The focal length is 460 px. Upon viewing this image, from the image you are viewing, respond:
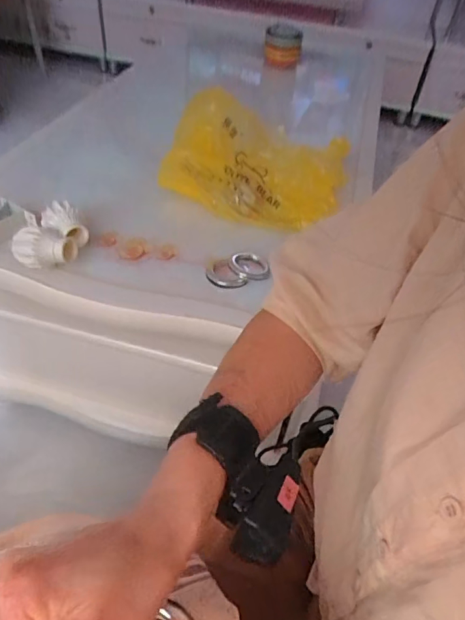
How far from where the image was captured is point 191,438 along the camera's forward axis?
0.27 metres

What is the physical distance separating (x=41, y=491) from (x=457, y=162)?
91.6 centimetres

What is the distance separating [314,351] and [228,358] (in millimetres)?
66

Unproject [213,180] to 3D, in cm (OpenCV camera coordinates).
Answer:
(-3.1, -21.1, 74.2)

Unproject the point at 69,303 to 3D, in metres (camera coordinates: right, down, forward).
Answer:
(-0.225, -0.009, 0.630)

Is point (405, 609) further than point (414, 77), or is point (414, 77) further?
point (414, 77)

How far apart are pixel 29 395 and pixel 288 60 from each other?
3.862 feet

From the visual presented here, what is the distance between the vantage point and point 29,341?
2.586 ft

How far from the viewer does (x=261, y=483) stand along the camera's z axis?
28.6 centimetres

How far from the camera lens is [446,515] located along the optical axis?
0.688 ft

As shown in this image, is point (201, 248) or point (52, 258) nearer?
point (52, 258)

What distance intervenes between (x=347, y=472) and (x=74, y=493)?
2.363ft

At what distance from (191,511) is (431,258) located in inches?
7.74

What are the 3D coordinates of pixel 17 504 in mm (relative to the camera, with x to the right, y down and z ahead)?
(-413, 374, 878)

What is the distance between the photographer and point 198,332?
634mm

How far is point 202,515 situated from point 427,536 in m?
0.11

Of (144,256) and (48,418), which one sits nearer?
(144,256)

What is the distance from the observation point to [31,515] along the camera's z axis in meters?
0.87

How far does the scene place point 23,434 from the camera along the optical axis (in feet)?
2.99

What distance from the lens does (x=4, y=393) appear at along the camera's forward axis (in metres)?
0.89

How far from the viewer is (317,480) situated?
432mm

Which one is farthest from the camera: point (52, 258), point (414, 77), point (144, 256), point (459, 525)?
point (414, 77)

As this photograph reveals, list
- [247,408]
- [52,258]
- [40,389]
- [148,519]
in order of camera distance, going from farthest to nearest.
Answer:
1. [40,389]
2. [52,258]
3. [247,408]
4. [148,519]
